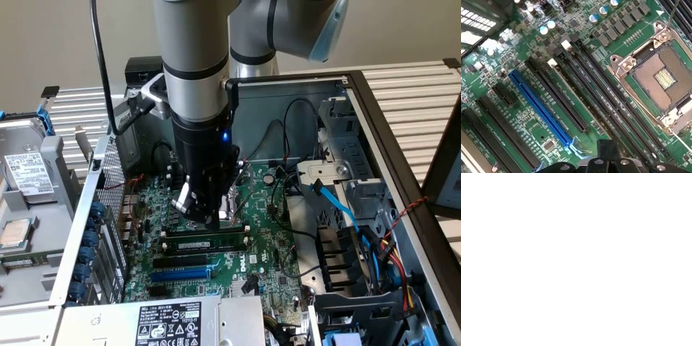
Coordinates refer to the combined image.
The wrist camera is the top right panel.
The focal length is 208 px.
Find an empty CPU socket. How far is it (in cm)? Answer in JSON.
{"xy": [667, 78], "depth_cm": 21.2}
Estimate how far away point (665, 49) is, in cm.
21.0
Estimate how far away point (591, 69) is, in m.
0.210
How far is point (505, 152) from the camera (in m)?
0.208
